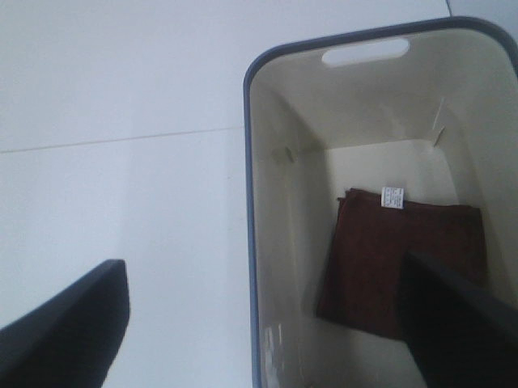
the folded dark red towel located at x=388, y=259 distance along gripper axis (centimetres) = 32.2
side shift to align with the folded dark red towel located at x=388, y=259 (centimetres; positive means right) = +16.4
